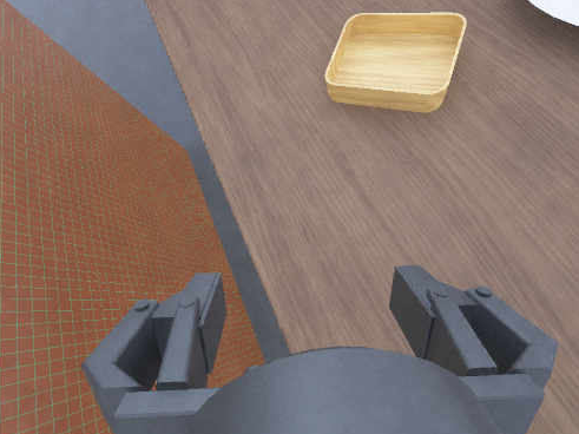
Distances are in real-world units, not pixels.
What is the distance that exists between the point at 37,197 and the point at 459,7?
2.054 ft

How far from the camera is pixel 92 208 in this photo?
1.778 feet

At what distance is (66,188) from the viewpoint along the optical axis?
0.509 m

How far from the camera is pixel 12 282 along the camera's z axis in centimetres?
35.1

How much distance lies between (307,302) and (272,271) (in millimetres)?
35

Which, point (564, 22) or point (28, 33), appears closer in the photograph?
point (564, 22)

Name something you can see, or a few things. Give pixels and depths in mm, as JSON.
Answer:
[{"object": "tray", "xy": [395, 59], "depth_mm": 232}]

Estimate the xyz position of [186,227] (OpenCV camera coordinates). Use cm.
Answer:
(-33.2, 3.3, 86.3)

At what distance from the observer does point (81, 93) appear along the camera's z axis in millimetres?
716

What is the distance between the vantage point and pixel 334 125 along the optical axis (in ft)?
0.766

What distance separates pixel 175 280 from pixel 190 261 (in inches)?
4.49

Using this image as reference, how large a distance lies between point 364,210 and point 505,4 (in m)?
0.212

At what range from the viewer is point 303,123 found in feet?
0.798

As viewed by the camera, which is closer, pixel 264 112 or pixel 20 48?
pixel 264 112

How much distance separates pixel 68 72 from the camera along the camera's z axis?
71.2cm

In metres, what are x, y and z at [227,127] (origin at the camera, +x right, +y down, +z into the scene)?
(-0.063, -0.089, 0.268)

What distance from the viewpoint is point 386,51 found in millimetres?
237

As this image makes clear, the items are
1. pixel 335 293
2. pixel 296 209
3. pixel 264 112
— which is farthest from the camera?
pixel 264 112
